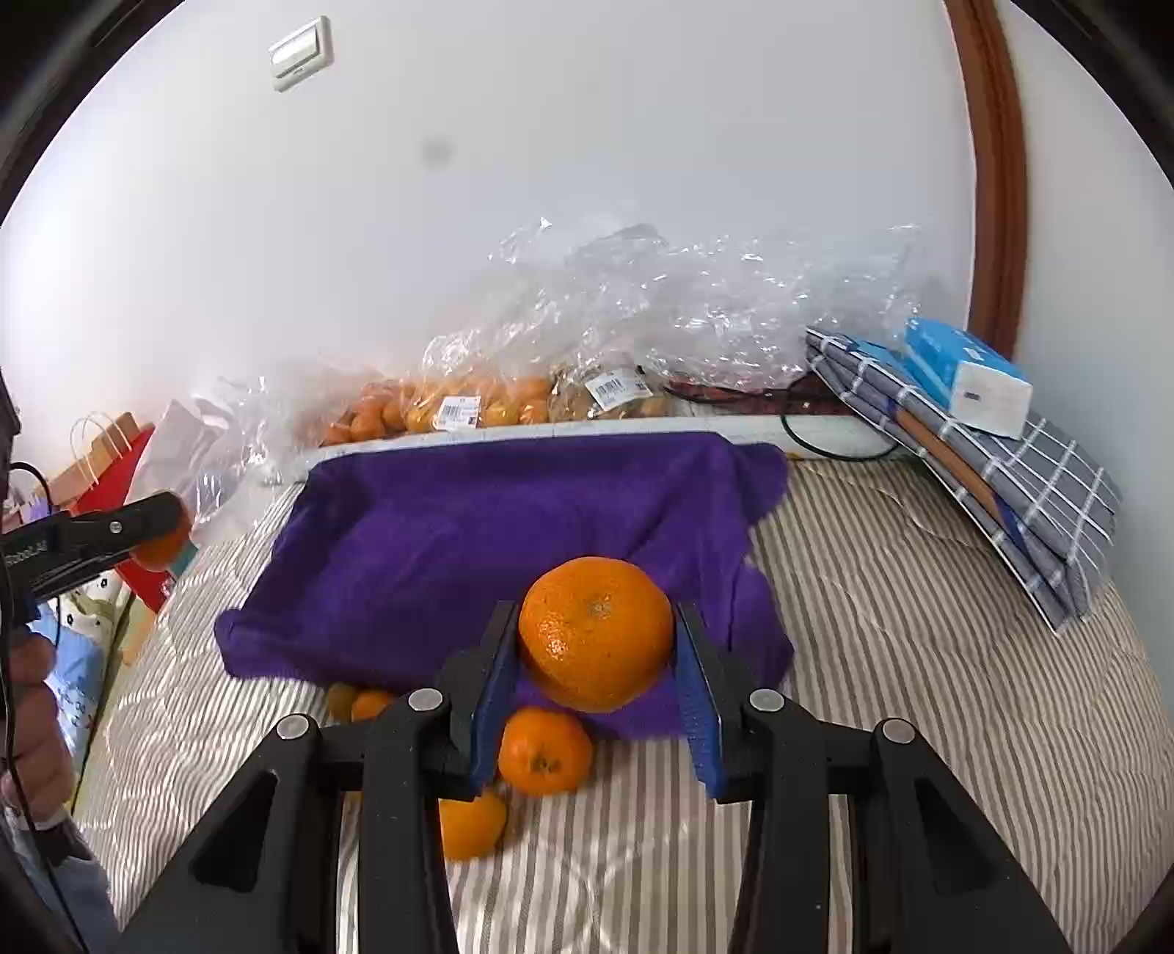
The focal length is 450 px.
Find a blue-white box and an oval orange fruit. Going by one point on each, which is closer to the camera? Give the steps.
Blue-white box: pixel (960, 372), depth ≈ 26.6 cm
Oval orange fruit: pixel (593, 621), depth ≈ 10.2 cm
Comparison: 10.2 < 26.6
Closer: oval orange fruit
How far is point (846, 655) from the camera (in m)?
0.210
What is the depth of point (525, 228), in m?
0.412
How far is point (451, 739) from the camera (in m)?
0.070
